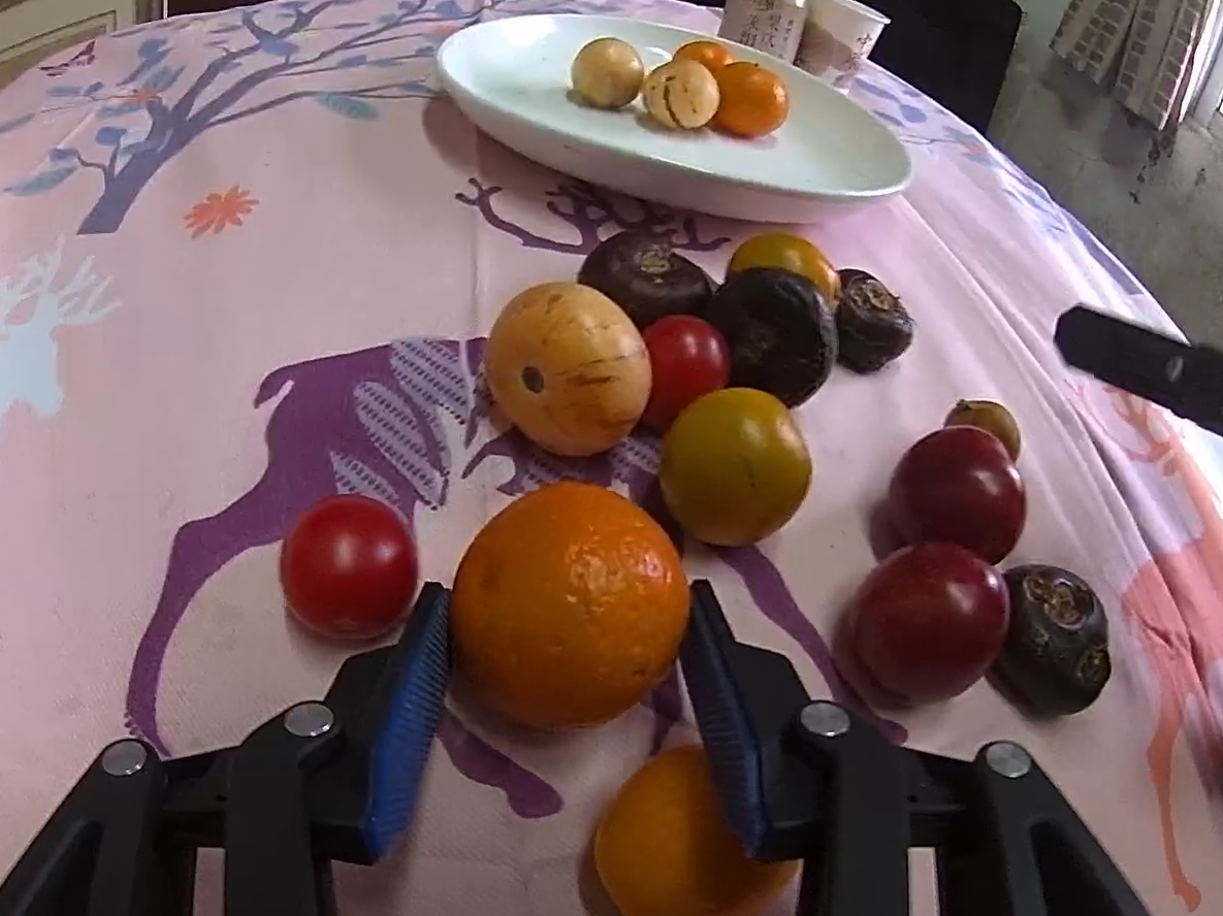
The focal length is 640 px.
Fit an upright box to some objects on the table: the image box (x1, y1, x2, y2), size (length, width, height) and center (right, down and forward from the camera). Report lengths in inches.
- red cherry tomato: [850, 542, 1009, 704], [1.4, 1.1, 1.3], [2.8, 1.6, 5.2] in

